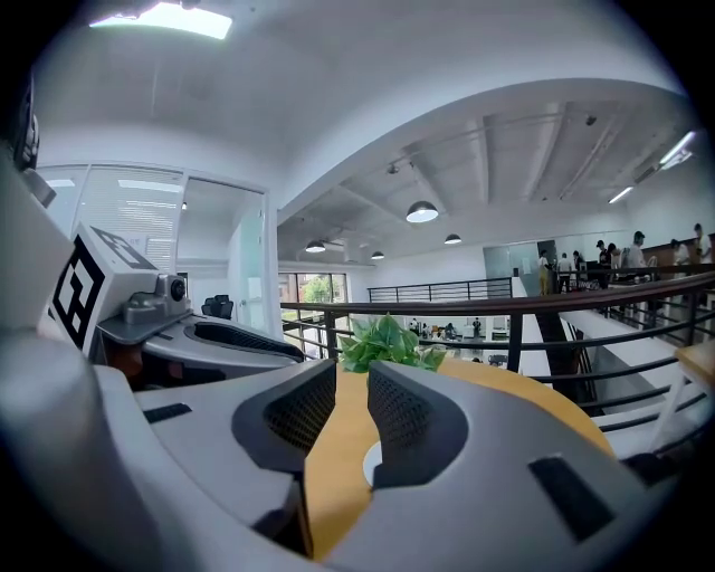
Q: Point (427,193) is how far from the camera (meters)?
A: approximately 3.96 meters
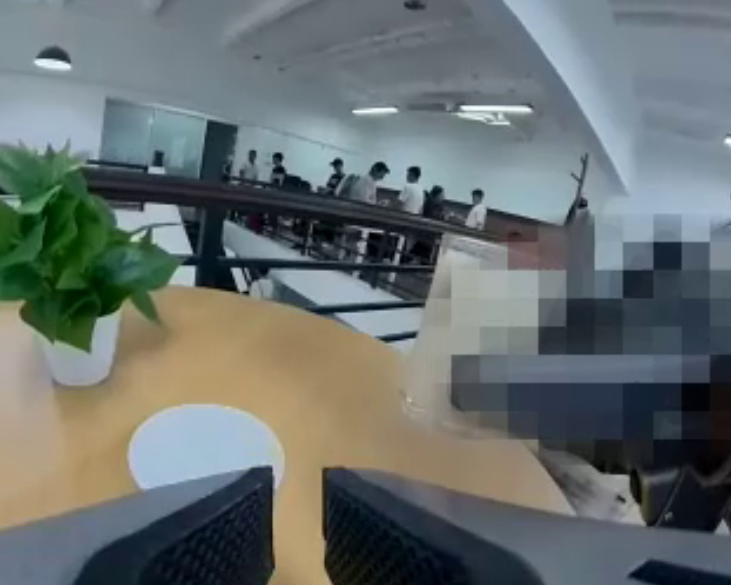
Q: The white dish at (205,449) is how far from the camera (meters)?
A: approximately 0.31 meters
